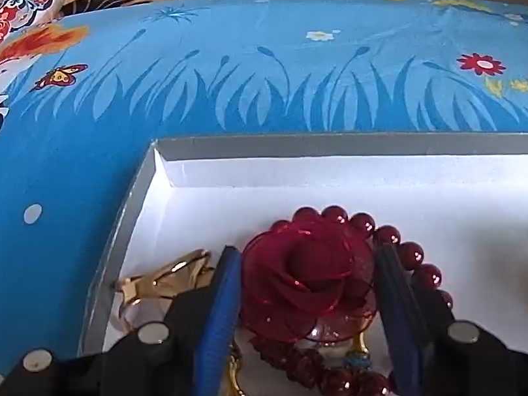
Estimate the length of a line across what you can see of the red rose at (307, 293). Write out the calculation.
True span ~ 3.9 cm
Opposite edges: (307, 337), (309, 215)
Span in the image = sqrt((309 - 307)**2 + (337 - 215)**2) = 122 px
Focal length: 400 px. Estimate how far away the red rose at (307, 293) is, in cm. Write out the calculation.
Depth = focal length * true span / span in the image = 400 * 3.9 / 122 = 12.8 cm
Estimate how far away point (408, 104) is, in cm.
24.7
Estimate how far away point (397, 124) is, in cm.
23.2
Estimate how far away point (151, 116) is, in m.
0.240
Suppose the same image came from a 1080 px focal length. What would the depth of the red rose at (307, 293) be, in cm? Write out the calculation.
Depth = focal length * true span / span in the image = 1080 * 3.9 / 122 = 34.5 cm
